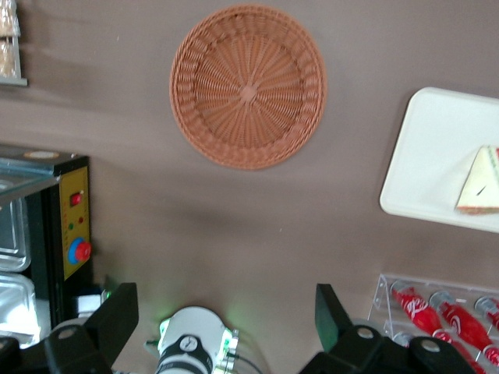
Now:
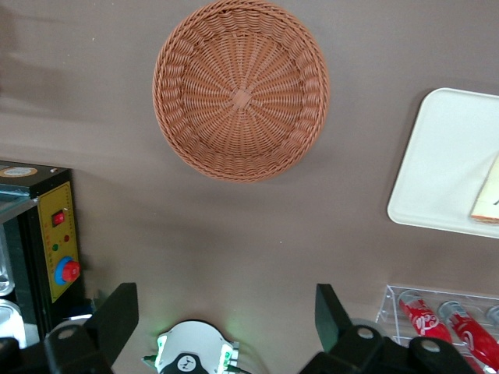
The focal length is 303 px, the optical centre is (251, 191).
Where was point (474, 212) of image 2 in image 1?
[459, 203]
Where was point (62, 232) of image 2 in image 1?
[78, 213]
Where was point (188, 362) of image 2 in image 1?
[190, 342]
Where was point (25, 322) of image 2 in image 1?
[37, 298]
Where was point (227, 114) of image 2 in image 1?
[234, 108]
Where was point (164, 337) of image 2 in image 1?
[167, 323]
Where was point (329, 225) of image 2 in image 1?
[326, 214]
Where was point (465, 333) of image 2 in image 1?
[453, 318]
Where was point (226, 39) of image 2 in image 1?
[236, 40]
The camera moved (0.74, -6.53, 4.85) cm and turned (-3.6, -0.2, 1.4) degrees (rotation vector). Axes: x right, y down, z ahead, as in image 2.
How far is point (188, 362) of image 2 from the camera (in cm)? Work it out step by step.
In image 1: (190, 342)
Lens distortion: small
With the camera's turn undone = (190, 342) rotated by (3.6, 0.2, -1.4) degrees = (196, 320)
Parallax in y = 320 − 362 = -42 px
Pixels from centre = 320 − 191 = 129 px
Depth = (focal length × move down − pixels from centre × move ahead) / parallax = (303 × (-6.53) − 129 × 4.85) / (-42) = (-1978.59 − 625.65) / (-42) = -2604.24 / (-42) = 62.0 cm
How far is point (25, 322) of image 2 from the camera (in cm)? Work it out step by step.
In image 1: (37, 298)
Lens distortion: small
With the camera's turn undone = (37, 298) rotated by (3.6, 0.2, -1.4) degrees = (45, 282)
Parallax in y = 282 − 322 = -40 px
Pixels from centre = 282 − 191 = 91 px
Depth = (focal length × move down − pixels from centre × move ahead) / parallax = (303 × (-6.53) − 91 × 4.85) / (-40) = (-1978.59 − 441.35) / (-40) = -2419.94 / (-40) = 60.5 cm
